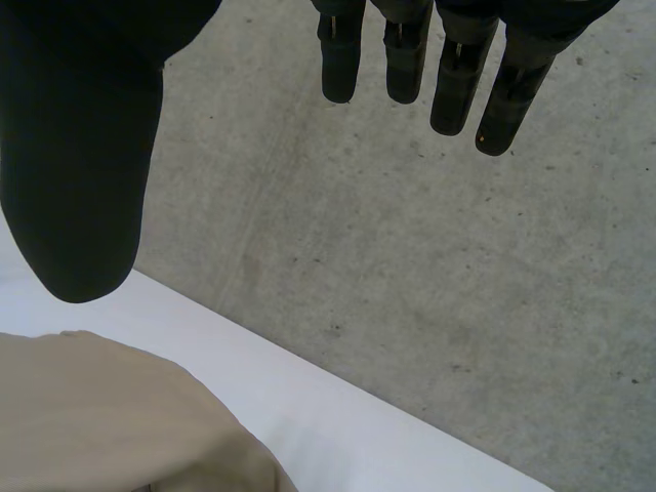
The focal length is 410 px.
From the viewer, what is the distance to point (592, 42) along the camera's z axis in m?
0.563

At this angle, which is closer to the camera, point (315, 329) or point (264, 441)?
point (264, 441)

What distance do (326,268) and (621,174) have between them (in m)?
0.457

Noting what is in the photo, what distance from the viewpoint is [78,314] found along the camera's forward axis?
591 millimetres

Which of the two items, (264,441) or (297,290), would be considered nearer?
(264,441)

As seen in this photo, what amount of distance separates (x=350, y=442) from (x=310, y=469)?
8.8cm

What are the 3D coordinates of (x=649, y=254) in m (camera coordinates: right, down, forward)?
(0.465, 0.017, 0.572)

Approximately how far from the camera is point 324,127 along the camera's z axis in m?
0.661

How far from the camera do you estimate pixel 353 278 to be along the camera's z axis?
0.675 metres

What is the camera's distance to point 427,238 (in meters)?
0.642

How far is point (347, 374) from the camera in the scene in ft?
2.267

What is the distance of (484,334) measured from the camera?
63.7cm

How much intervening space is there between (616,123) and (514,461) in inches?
21.32

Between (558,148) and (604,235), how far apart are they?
0.143m

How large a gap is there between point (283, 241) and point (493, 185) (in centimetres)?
34.8

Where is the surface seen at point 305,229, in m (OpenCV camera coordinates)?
(-0.031, -0.023, 0.684)

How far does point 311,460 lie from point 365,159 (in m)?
0.441

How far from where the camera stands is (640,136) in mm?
560

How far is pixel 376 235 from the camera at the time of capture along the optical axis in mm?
659

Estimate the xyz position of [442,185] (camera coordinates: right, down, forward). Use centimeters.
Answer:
(18.4, -9.0, 62.9)
